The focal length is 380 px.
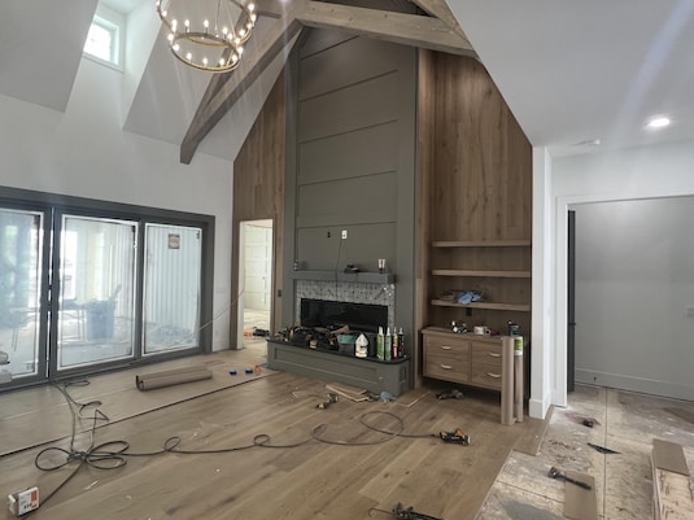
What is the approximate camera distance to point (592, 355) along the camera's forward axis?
4.94 meters

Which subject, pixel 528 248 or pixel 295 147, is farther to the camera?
pixel 295 147

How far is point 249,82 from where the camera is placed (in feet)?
17.9

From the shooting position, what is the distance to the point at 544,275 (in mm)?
3918

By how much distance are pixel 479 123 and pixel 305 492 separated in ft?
14.3

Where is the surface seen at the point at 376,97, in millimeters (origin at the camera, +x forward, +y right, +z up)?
(5085, 387, 2175)

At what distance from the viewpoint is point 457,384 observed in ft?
15.6

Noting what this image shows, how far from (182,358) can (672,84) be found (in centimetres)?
643

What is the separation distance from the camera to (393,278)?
4763mm

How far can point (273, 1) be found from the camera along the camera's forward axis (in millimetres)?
4704

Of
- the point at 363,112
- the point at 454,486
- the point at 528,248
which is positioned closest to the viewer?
the point at 454,486

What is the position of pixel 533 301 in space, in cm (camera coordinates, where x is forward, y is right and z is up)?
(395, 189, -42)

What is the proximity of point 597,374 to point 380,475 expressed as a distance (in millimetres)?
3610

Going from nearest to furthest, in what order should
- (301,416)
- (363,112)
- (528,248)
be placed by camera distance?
(301,416) < (528,248) < (363,112)

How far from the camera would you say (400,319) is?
4.76m

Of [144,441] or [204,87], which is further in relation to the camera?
[204,87]

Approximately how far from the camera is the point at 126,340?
17.7 ft

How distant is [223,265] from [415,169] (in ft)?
12.4

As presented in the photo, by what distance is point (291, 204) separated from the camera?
5.89 meters

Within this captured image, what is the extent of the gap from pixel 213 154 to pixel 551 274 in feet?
17.7

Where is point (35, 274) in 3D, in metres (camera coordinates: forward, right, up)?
(4.41, -3.81, -0.18)

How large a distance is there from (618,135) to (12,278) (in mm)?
6566

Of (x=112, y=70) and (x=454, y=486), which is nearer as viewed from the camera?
(x=454, y=486)
